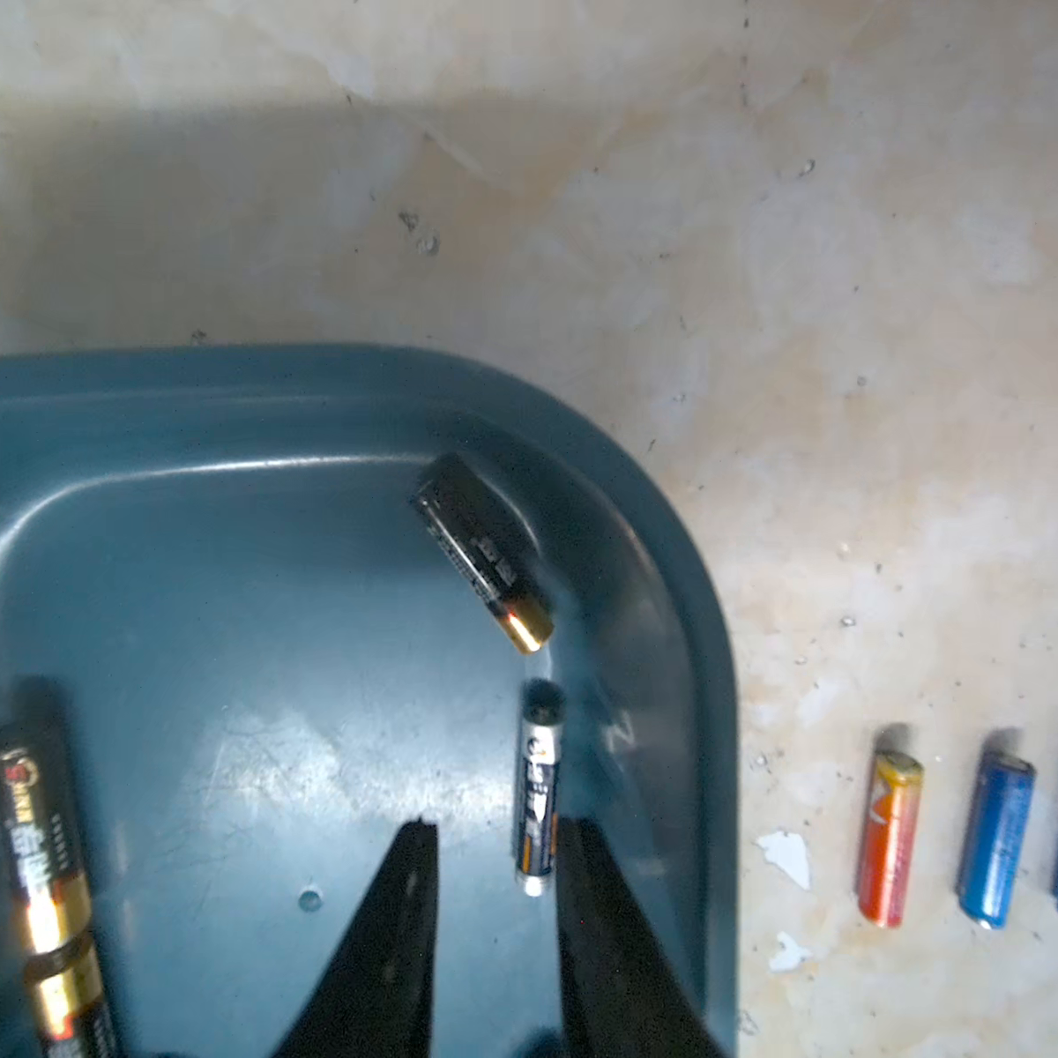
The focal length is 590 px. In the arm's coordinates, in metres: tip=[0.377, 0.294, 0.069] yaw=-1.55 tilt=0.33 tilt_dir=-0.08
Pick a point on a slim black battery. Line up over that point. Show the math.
Slim black battery: at (537, 793)
Going straight down, the gripper lands at: (465, 713)
Gap right in the picture ≈ 0.019 m
Gap up in the picture ≈ -0.019 m
Picture right, in the arm's axes = (cos(yaw), sin(yaw)) = (cos(-1.55), sin(-1.55)) = (0.021, -1.000)
Picture up, in the arm's axes = (-sin(yaw), cos(yaw)) = (1.000, 0.021)
Move = gap right × picture right + gap up × picture up = 0.019 × (0.021, -1.000) + (-0.019) × (1.000, 0.021) = (-0.019, -0.019) m
Goal = tip + move = (0.377, 0.294) + (-0.019, -0.019) = (0.358, 0.275) m
Length of the move = √((-0.019)² + (-0.019)²) = 0.027 m
Lined up before the move (within 0.02 m)? 0.027 ≥ 0.02, so no
